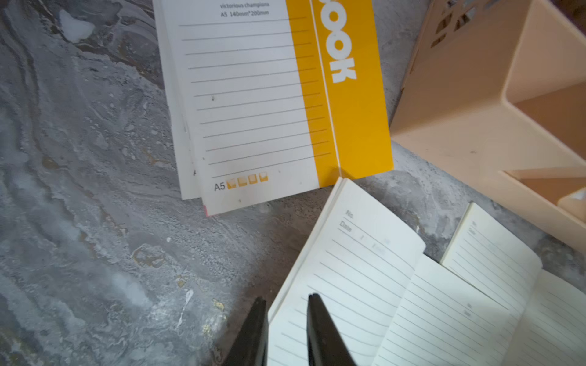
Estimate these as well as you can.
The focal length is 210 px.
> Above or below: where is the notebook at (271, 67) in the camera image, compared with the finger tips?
above
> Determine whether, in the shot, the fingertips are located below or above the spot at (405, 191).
below
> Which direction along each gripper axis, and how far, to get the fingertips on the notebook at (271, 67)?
left 1.2 cm, up 9.3 cm, forward 11.8 cm
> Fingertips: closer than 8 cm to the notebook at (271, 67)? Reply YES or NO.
NO
